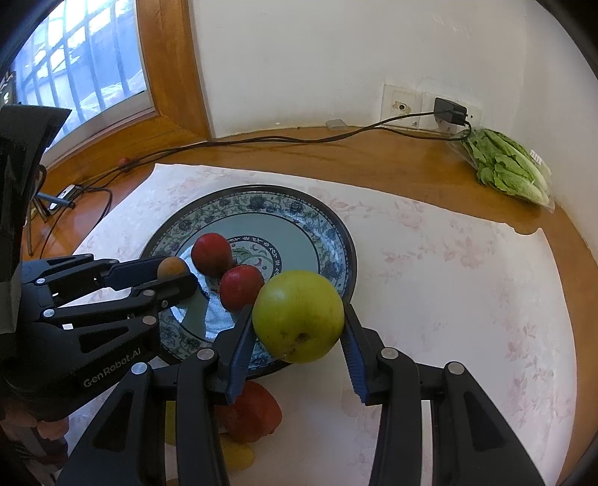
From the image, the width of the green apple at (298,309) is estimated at 4.0 cm.
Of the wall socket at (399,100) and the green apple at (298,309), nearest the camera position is the green apple.
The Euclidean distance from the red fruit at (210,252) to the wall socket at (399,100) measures 43.6 cm.
